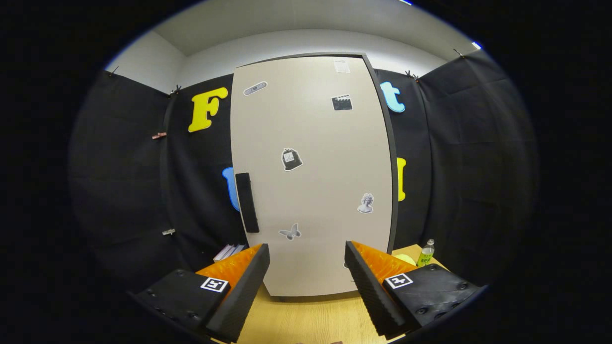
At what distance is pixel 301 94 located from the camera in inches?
13.54

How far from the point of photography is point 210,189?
2.548ft

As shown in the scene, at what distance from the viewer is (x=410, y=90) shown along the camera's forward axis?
2.745 feet

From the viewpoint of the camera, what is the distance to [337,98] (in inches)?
13.58

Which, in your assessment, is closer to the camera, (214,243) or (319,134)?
(319,134)

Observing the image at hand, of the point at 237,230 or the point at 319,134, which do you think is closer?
the point at 319,134

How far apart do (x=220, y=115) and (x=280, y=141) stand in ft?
2.348

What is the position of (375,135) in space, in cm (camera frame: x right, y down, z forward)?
(16.0, -9.8, 34.9)

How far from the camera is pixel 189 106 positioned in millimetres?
793

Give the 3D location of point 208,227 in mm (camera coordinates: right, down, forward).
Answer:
(-546, 351, 750)

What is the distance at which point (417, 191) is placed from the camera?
0.837 m

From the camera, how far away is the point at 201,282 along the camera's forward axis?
0.200 ft

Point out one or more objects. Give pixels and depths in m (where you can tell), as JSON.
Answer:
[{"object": "wooden table", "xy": [307, 319]}, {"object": "dark vertical handle", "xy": [246, 202], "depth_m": 0.345}, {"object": "tall beige shoe cabinet", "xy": [312, 139], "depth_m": 0.348}, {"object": "small green bottle", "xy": [425, 253]}]

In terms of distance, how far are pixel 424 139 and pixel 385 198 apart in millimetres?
810

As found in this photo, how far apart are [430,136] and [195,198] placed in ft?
4.908

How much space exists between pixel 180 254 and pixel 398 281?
1167mm

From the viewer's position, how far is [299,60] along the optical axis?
340mm
